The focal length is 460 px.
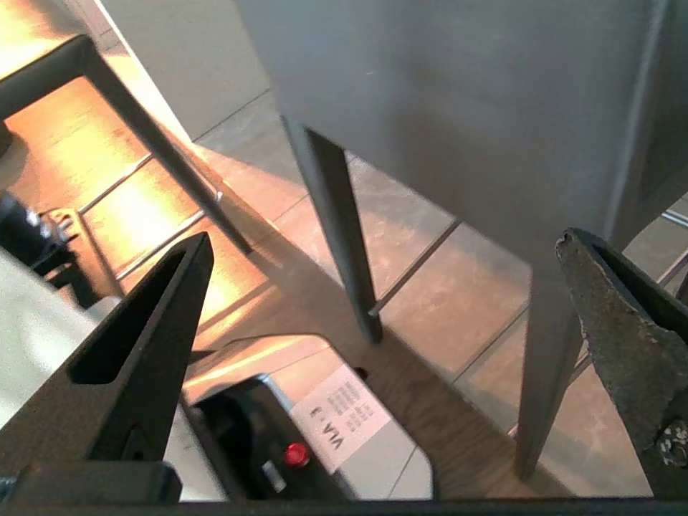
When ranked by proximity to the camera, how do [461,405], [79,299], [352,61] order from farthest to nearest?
1. [461,405]
2. [79,299]
3. [352,61]

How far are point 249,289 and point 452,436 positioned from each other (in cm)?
55.8

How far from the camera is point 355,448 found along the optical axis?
1.861 feet

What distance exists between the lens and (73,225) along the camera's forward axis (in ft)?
2.00

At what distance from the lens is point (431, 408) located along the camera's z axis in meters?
0.81

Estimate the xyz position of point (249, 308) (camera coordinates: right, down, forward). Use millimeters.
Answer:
(-211, 114, 1047)

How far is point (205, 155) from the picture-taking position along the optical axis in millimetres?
1404

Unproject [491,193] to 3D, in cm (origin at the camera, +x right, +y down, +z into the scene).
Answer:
(10.4, -4.5, 32.0)

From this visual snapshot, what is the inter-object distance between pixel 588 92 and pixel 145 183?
4.501 feet

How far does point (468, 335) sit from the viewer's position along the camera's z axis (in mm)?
872

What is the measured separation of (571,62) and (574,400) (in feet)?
2.31

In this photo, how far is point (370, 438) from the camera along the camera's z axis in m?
0.57

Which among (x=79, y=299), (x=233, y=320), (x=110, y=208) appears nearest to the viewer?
(x=79, y=299)

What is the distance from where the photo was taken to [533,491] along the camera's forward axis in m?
0.70

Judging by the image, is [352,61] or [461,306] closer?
[352,61]

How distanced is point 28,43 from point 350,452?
794mm

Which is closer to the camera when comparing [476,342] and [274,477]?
[274,477]

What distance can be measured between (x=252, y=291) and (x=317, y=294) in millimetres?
161

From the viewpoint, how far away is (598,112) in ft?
0.69

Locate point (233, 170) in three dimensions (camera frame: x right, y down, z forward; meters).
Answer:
(-0.314, -0.250, 1.336)

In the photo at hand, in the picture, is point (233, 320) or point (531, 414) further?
point (233, 320)

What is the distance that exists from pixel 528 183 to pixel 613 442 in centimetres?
62.0

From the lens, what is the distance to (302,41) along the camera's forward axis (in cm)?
38.5
